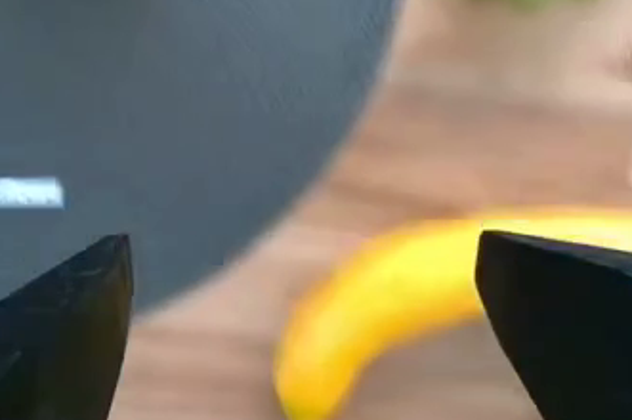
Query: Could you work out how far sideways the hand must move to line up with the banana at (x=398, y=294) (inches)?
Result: 1.7 in to the right
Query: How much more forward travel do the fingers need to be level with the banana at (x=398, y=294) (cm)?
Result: around 9.9 cm
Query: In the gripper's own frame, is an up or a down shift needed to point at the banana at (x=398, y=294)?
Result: down
